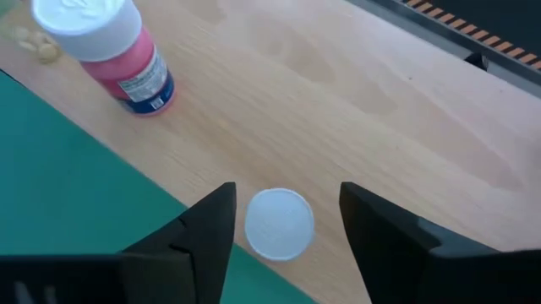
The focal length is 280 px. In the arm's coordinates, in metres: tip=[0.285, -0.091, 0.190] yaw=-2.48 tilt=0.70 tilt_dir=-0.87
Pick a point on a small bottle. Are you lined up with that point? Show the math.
Small bottle: at (98, 32)
Where the gripper would land if it went straight down: (289, 214)
Offset right in the image ≈ -0.081 m
Offset up in the image ≈ 0.065 m
Image right, in the arm's axes = (cos(yaw), sin(yaw)) = (cos(-2.48), sin(-2.48)) = (-0.789, -0.614)
Image up, in the arm's axes = (-sin(yaw), cos(yaw)) = (0.614, -0.789)
Move = offset right × image right + offset up × image up = -0.081 × (-0.789, -0.614) + 0.065 × (0.614, -0.789) = (0.104, -0.002) m
Target = tip + move = (0.285, -0.091) + (0.104, -0.002) = (0.389, -0.093) m
Length of the move = √(0.104² + (-0.002)²) = 0.104 m
Lined up (within 0.02 m)? 0.104 ≥ 0.02, so no
